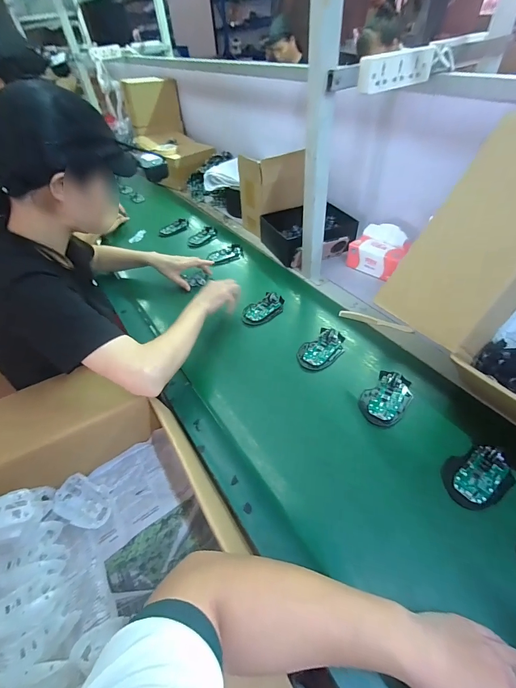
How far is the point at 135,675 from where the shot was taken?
8.22 inches

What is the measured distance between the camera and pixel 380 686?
1.100 ft

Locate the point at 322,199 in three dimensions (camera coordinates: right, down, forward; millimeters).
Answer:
(145, -324, 715)

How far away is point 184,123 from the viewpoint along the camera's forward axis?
1557 mm

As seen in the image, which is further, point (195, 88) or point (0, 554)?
point (195, 88)

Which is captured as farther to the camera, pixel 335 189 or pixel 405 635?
pixel 335 189

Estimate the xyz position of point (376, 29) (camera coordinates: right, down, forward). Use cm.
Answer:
(54.1, -144.1, 146.4)

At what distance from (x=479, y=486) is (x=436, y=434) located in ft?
0.29

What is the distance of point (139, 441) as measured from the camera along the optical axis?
624mm

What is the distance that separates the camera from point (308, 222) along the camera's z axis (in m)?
0.76

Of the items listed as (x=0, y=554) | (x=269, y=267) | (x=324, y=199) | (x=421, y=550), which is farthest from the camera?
(x=269, y=267)

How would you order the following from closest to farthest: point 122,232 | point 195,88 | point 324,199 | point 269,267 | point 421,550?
point 421,550
point 324,199
point 269,267
point 122,232
point 195,88

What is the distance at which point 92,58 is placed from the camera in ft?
5.61

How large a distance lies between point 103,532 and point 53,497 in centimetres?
11.6

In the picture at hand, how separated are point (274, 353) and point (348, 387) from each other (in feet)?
0.56

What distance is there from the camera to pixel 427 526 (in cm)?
43.4

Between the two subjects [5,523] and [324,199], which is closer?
[5,523]

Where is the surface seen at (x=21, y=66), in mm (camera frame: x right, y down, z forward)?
(-591, -696, 801)

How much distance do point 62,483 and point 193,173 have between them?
1.25 metres

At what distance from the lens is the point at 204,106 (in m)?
1.50

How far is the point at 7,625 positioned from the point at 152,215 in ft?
3.75

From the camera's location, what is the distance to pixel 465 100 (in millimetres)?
653

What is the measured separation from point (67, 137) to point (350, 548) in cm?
75.1
